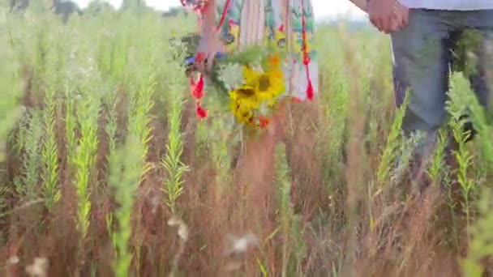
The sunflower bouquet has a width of 0.3m.
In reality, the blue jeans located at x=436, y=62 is 0.4m wide.
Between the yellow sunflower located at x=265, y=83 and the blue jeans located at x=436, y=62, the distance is 1.0m.
